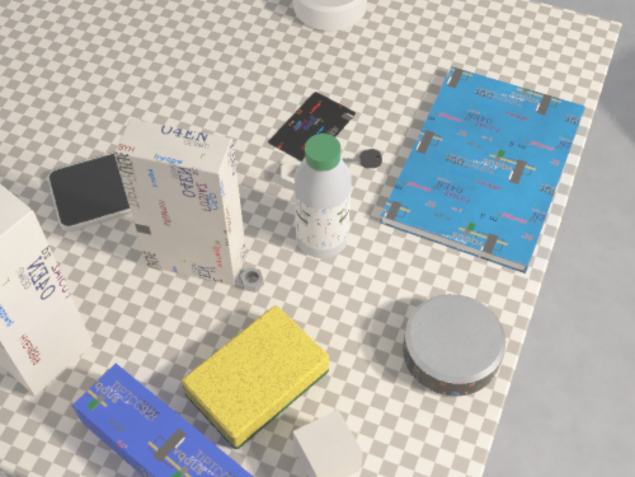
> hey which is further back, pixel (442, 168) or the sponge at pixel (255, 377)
pixel (442, 168)
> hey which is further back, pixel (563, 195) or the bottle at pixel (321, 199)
pixel (563, 195)
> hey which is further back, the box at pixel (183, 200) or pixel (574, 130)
pixel (574, 130)
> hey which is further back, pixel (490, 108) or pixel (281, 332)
pixel (490, 108)
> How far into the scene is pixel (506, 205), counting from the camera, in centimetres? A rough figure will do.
88 centimeters
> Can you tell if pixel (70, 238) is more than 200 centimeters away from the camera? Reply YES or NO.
NO
